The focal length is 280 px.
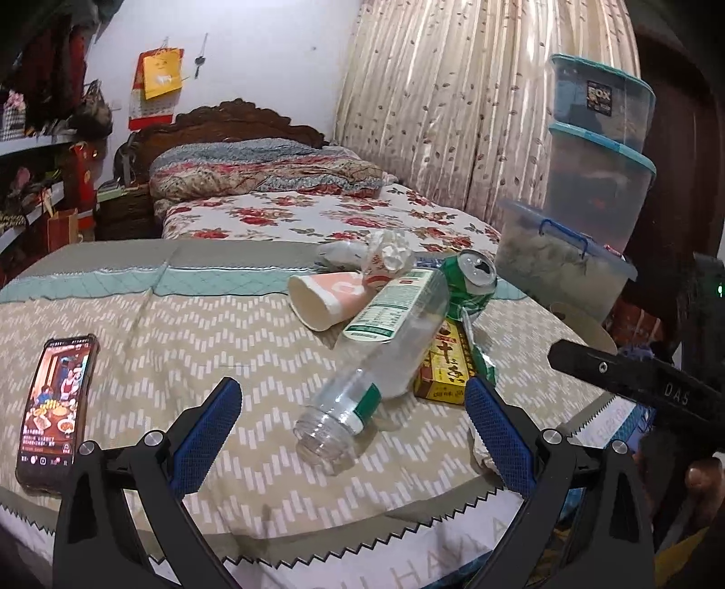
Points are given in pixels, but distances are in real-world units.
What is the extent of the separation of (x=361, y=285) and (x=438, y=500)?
0.765 feet

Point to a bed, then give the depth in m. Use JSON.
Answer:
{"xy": [317, 213], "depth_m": 1.084}

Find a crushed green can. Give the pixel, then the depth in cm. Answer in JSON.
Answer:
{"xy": [471, 281], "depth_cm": 29.3}

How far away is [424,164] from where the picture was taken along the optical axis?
163.8 cm

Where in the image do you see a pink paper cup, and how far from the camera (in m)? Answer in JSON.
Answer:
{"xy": [328, 301], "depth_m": 0.275}

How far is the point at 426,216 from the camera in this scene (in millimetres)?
1405

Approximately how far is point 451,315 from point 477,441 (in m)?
0.164

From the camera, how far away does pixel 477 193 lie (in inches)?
55.23

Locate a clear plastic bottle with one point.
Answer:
(380,358)

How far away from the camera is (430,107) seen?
1.431m

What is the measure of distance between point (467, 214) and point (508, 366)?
4.260 ft

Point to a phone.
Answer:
(56,399)

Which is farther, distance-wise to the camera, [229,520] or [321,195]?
[321,195]

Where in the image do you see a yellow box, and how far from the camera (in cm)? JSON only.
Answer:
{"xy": [446, 365], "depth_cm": 25.1}

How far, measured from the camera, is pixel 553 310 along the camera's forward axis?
0.573m

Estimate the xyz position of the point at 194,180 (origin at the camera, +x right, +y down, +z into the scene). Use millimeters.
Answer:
(-756, -584, 1052)

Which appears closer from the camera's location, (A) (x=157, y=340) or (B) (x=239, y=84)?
(A) (x=157, y=340)

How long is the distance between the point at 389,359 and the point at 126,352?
0.795 feet

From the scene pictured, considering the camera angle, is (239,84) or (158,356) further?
(239,84)

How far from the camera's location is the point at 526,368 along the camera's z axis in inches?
12.09

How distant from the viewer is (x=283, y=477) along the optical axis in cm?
15.4

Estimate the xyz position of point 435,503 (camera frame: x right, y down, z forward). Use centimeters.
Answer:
(5.6, 13.8, 15.1)

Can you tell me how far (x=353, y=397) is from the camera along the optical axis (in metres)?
0.178
